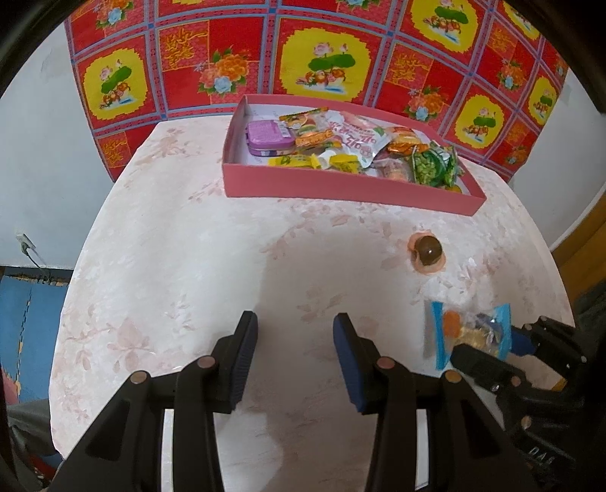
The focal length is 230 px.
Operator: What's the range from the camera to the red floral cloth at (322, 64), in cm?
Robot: 21.6 cm
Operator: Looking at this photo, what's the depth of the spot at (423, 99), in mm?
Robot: 248 mm
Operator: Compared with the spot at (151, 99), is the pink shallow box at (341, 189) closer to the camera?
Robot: yes
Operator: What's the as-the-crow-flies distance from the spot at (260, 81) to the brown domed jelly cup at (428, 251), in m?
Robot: 0.277 m
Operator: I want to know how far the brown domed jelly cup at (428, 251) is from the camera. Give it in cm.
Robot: 16.1 cm
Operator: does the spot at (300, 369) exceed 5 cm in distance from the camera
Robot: yes
